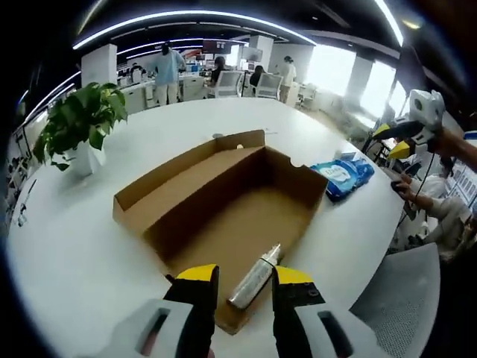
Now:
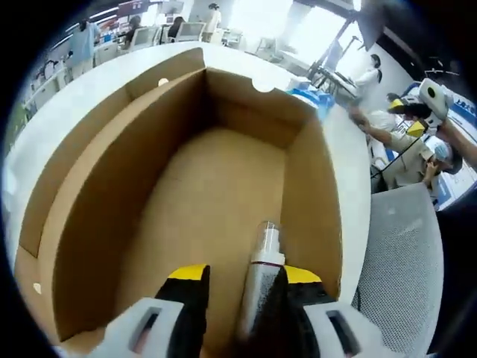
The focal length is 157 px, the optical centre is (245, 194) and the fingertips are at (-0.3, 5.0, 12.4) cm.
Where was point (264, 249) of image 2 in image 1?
[266, 255]
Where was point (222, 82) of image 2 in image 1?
[274, 157]
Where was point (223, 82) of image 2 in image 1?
[274, 157]
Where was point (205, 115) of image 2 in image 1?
[262, 175]
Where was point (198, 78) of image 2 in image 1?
[260, 152]
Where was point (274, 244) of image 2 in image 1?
[274, 254]
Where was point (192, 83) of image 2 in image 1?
[256, 155]
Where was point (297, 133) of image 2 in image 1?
[316, 197]
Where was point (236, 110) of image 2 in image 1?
[282, 175]
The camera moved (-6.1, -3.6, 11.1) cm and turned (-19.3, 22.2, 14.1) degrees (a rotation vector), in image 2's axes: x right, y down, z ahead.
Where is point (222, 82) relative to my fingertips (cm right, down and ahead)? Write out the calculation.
Match in image 1: (274, 157)
Lens distortion: too large to triangulate
Depth by eye ≈ 15.5 cm
Right of the camera ≈ -2.9 cm
Down from the camera ≈ -13.7 cm
Offset = (right, down, depth) − fingertips = (-2.9, -13.7, 15.5) − (-0.3, 5.0, 12.4) = (-2.6, -18.7, 3.1) cm
Would closing now pinch that exact spot? no
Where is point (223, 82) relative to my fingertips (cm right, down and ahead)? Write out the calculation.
Match in image 1: (274, 157)
Lens distortion: too large to triangulate
Depth by eye ≈ 15.5 cm
Right of the camera ≈ -2.7 cm
Down from the camera ≈ -13.7 cm
Offset = (right, down, depth) − fingertips = (-2.7, -13.7, 15.5) − (-0.3, 5.0, 12.4) = (-2.4, -18.7, 3.1) cm
Would closing now pinch that exact spot? no
